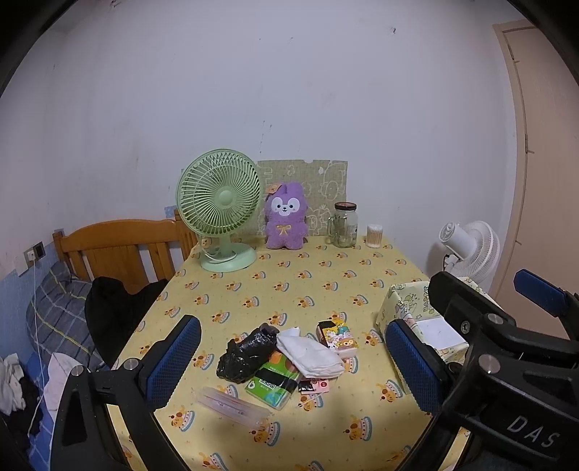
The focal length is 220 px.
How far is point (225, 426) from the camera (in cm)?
21.4
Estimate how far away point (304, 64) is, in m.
0.564
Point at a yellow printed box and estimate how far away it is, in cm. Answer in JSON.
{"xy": [405, 312], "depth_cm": 27.3}
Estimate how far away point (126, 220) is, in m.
0.721
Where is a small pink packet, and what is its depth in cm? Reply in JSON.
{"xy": [314, 384], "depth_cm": 27.3}
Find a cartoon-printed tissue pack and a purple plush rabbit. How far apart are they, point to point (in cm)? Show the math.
Cartoon-printed tissue pack: at (337, 336), depth ≈ 34.3 cm
Purple plush rabbit: at (286, 217), depth ≈ 69.1 cm
Offset across the image ≈ 26.6 cm
Depth offset = 69.1 - 34.3 = 34.8 cm
Straight-line distance = √(offset across the image² + depth offset²) = √(26.6² + 34.8²) = 43.8 cm
